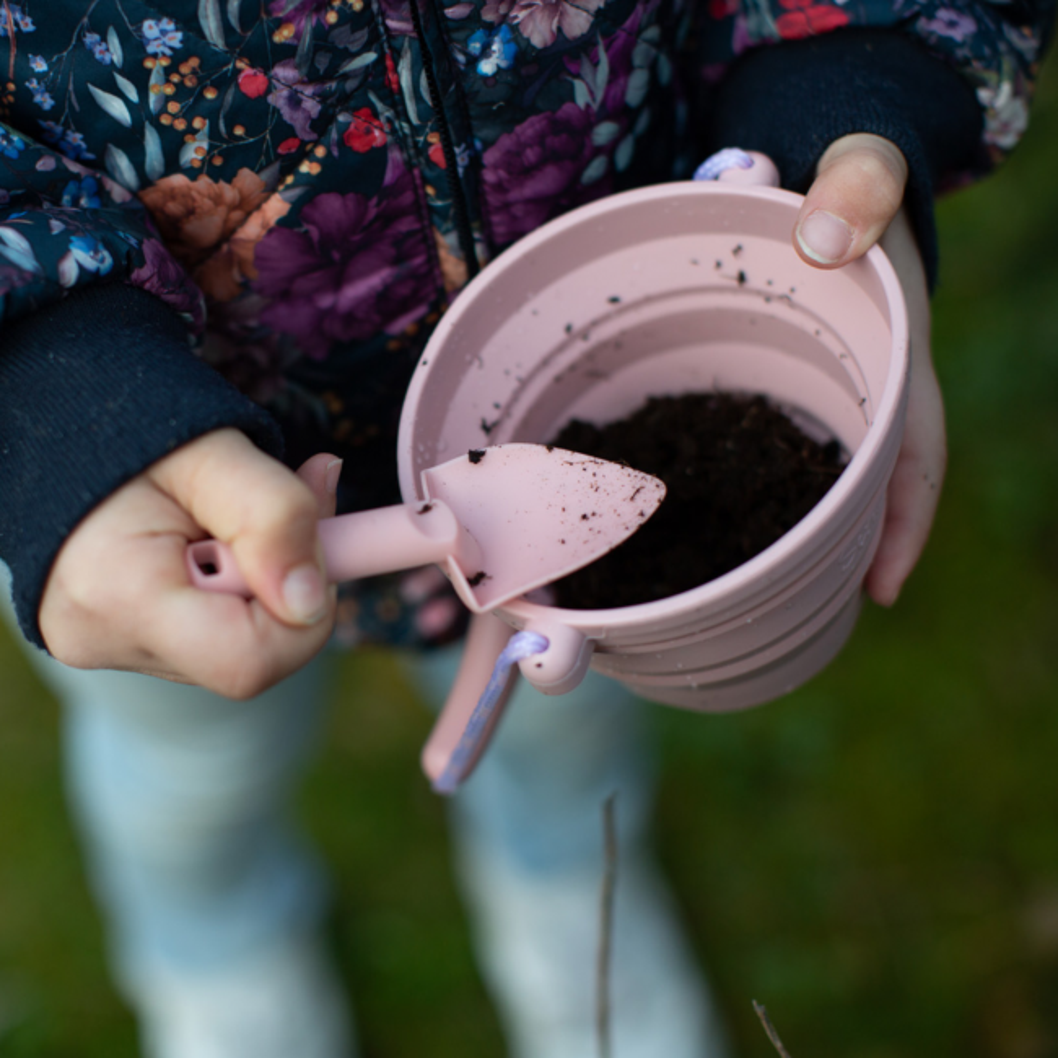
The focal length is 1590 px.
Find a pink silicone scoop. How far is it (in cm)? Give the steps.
Pixel: (480, 526)
Edge pixels: (191, 575), (663, 494)
Size in the image = sqrt((663 - 191)^2 + (575 - 494)^2) = 479 px
Real size ≈ 12.0 cm
Depth = focal length * real size / size in the image = 1590 * 12.0 / 479 = 39.8 cm
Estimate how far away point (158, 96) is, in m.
0.409
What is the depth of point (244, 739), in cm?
59.3
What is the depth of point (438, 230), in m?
0.455
